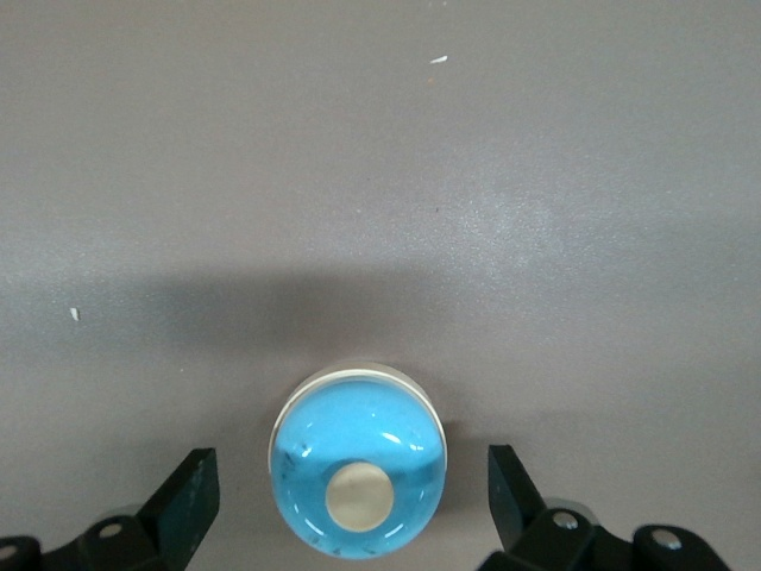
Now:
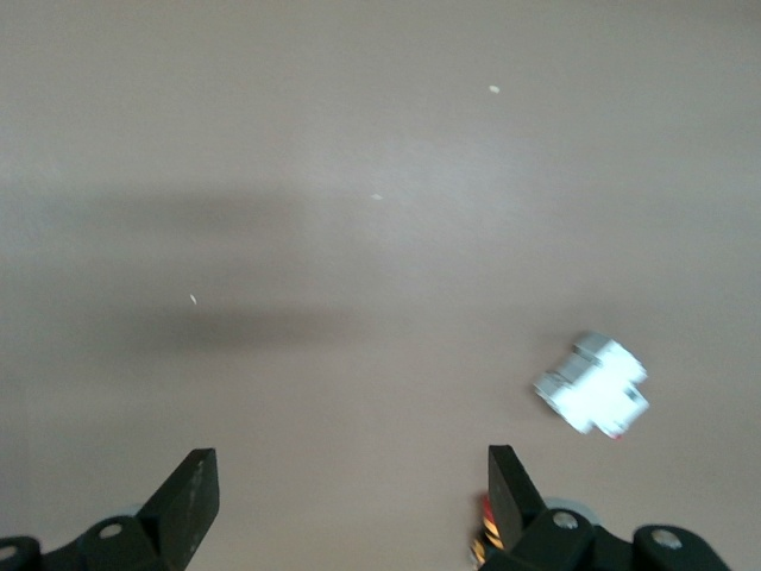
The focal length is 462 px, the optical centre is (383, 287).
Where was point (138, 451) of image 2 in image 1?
out of view
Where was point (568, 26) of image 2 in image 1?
out of view
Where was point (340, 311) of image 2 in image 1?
[381, 313]
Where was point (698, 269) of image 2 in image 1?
out of view
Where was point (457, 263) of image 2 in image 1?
[631, 184]
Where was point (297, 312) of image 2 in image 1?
[288, 323]
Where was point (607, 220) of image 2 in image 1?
out of view
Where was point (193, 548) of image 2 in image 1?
on the gripper
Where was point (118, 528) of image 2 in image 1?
on the gripper
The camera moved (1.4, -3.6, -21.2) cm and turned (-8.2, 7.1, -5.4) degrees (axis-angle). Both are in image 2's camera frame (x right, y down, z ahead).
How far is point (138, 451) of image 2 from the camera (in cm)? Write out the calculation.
Same point in image 1: out of view, so can't triangulate
Estimated depth ~ 38.1 cm
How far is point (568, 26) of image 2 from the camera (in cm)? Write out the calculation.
Same point in image 1: out of view, so can't triangulate
Estimated depth ~ 36.5 cm
